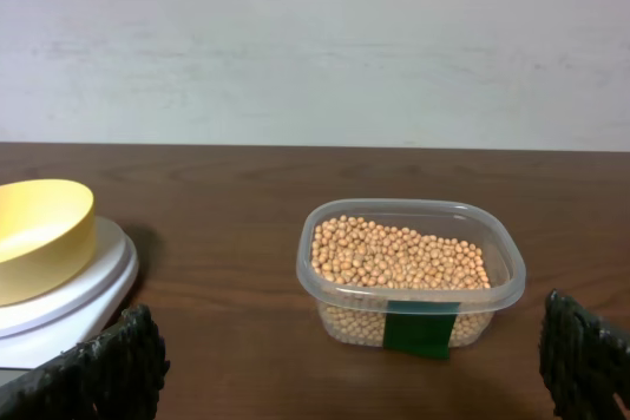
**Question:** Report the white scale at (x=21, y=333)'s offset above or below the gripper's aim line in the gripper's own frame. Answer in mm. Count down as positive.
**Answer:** 121

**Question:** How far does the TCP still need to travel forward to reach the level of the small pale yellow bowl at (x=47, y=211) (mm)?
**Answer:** 223

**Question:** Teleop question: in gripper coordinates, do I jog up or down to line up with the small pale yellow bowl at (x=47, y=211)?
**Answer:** down

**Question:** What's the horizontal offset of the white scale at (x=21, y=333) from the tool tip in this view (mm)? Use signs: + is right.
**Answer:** -226

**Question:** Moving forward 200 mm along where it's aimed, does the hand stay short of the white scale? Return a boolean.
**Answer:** False

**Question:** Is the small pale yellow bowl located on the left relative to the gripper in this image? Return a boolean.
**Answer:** True

